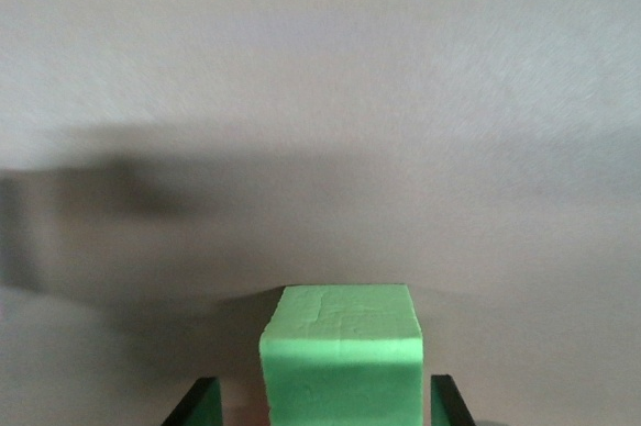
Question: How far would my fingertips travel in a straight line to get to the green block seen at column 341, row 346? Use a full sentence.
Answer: The separation between the fingertips and the green block seen at column 341, row 346 measures 0.026 meters.

